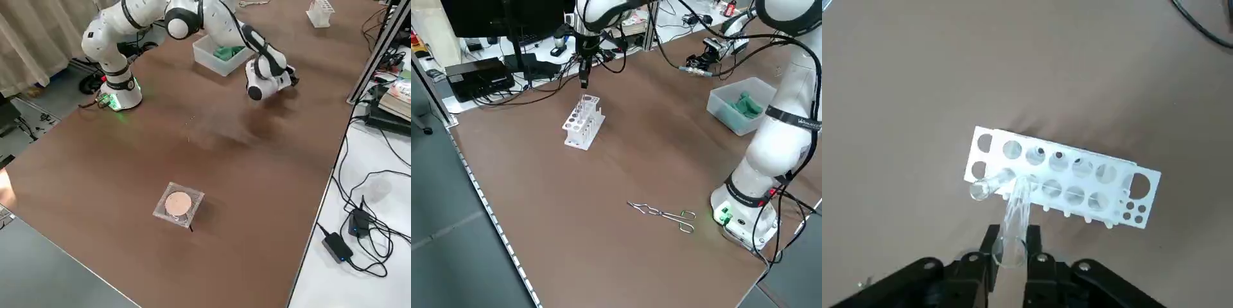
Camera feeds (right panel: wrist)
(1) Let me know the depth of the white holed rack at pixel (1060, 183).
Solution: 0.291m
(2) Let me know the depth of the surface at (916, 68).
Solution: 0.401m
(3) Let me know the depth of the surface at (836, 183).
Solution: 0.434m
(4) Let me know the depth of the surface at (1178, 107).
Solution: 0.363m
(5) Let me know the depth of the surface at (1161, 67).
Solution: 0.361m
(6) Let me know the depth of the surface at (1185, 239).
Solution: 0.377m
